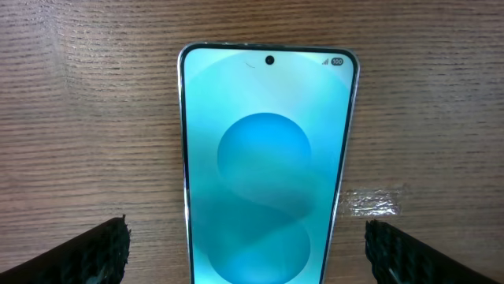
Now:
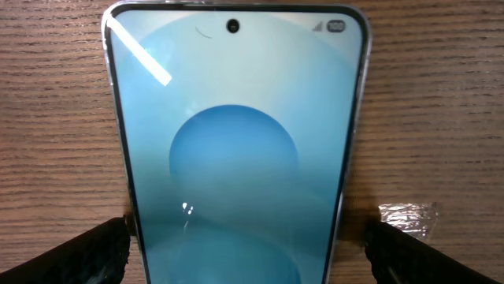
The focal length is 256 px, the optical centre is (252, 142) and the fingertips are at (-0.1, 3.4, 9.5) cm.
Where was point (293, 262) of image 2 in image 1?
[305, 230]
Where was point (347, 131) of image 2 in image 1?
[344, 131]
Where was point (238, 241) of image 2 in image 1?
[264, 215]
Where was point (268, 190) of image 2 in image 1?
[289, 175]
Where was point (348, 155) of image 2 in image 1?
[344, 149]
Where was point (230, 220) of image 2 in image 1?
[260, 198]
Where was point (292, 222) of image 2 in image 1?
[305, 199]
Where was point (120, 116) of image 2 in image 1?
[183, 121]
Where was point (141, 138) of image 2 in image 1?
[198, 137]
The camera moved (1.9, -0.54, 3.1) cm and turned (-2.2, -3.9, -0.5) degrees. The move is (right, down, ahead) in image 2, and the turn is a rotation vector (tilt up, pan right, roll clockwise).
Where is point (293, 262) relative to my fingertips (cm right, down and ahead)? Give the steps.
In image 1: (305, 230)
Lens distortion: small
With the camera's turn undone = (305, 230) rotated by (2.2, 3.9, 0.5) degrees = (322, 221)
Parallax in y = 221 − 262 = -41 px
Pixels from centre = 221 − 142 = 79 px
Depth = (focal length × move down − pixels from centre × move ahead) / parallax = (256 × (-0.54) − 79 × 3.1) / (-41) = (-138.24 − 244.9) / (-41) = -383.14 / (-41) = 9.3 cm
Right of the camera = (x − centre x) × depth / focal length = (293 − 252) × 9.3 / 256 = 1.5 cm
Down from the camera = (y − centre y) × depth / focal length = (262 − 142) × 9.3 / 256 = 4.4 cm
From the fingertips = (right, down, depth) − fingertips = (1.5, 4.4, 9.3) − (-0.1, 3.4, 9.5) = (1.6, 1.0, -0.2) cm
Would the fingertips close on that exact spot? yes
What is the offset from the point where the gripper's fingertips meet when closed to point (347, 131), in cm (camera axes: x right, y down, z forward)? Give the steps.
In image 1: (344, 131)
Lens distortion: small
With the camera's turn undone = (344, 131) rotated by (2.2, 3.9, 0.5) degrees = (365, 122)
Parallax in x = 365 − 347 = 18 px
Pixels from centre = 365 − 252 = 113 px
Depth = (focal length × move right − pixels from centre × move ahead) / parallax = (256 × 1.9 − 113 × 3.1) / 18 = (486.4 − 350.3) / 18 = 136.1 / 18 = 7.6 cm
Right of the camera = (x − centre x) × depth / focal length = (347 − 252) × 7.6 / 256 = 2.8 cm
Down from the camera = (y − centre y) × depth / focal length = (131 − 142) × 7.6 / 256 = -0.3 cm
From the fingertips = (right, down, depth) − fingertips = (2.8, -0.3, 7.6) − (-0.1, 3.4, 9.5) = (2.9, -3.7, -1.9) cm
Would the fingertips close on that exact spot? no
